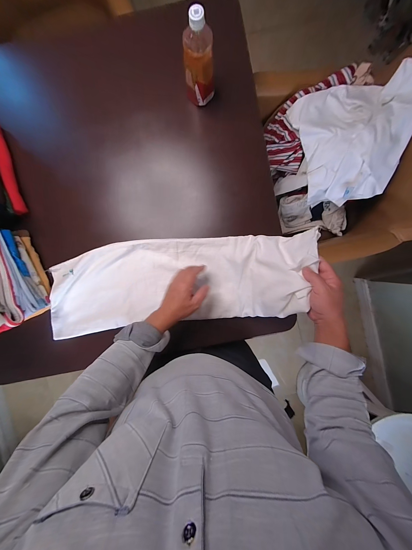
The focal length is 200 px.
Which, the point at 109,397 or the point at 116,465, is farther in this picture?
the point at 109,397

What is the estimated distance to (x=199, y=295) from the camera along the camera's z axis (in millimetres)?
482

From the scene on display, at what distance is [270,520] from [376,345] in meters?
1.541

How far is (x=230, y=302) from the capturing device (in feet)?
1.900

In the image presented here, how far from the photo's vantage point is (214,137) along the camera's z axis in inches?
23.81

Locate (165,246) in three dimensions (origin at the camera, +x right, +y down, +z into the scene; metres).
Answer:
(-0.118, -0.081, 0.585)

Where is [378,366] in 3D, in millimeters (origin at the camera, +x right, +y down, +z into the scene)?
(1116, 591, 1310)

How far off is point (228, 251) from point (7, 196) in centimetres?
64.7

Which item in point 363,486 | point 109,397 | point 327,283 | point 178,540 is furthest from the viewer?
point 327,283

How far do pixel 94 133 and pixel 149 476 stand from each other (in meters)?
0.866

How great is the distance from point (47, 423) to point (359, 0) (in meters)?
2.676

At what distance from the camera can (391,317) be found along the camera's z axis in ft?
3.613

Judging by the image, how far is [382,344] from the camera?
1.236 meters

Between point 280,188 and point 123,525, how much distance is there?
92.5 cm

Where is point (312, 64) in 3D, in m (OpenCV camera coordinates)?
(0.717, -1.421, 1.368)

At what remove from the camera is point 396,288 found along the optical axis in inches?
39.46

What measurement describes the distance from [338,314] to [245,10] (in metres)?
2.171

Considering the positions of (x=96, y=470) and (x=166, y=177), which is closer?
(x=96, y=470)

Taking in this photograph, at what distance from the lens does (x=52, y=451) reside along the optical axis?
0.261 m

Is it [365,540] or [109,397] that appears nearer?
[365,540]

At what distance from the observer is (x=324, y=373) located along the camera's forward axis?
1.283 feet

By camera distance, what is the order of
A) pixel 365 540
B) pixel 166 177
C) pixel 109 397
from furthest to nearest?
pixel 166 177 → pixel 109 397 → pixel 365 540

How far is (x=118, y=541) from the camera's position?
6.00 inches
